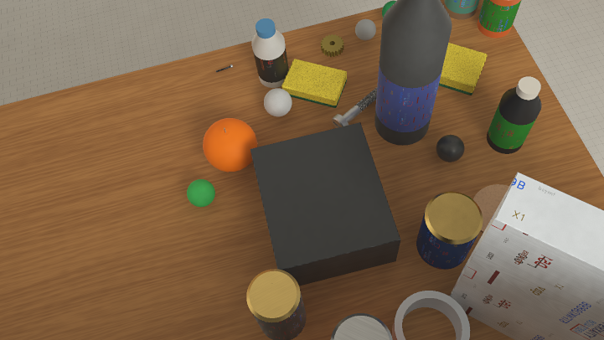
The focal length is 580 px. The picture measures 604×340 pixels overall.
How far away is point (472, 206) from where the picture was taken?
0.746m

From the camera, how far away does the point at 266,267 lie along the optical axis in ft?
2.762

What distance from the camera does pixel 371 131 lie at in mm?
938

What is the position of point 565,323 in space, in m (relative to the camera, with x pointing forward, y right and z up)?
(0.639, 0.293, -0.171)

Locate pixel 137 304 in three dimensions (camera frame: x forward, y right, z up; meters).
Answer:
(0.829, -0.236, -0.193)

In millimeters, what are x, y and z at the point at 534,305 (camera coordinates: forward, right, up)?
(645, 260, -152)

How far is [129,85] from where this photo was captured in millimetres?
1016

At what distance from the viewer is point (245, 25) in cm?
219.4

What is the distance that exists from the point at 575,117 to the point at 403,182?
1.276 meters

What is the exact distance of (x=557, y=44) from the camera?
205.0cm

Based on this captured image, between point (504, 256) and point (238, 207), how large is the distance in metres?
0.431

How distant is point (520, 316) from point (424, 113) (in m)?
0.316

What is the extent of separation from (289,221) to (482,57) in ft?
1.459

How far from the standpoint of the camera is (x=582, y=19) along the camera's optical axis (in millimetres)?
2095

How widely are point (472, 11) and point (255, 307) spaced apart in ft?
2.168

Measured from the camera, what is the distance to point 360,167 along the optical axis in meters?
0.809

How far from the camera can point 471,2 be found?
3.267 feet
